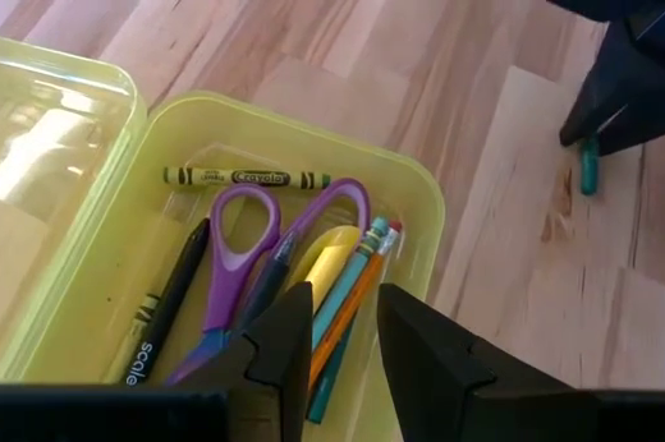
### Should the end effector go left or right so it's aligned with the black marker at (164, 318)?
left

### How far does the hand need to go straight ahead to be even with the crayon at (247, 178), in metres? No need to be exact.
0.11 metres

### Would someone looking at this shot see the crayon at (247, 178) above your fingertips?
yes

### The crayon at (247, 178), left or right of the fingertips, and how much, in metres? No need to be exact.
left: 0.04 metres

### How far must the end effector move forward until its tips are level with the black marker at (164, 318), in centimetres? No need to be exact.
6 centimetres

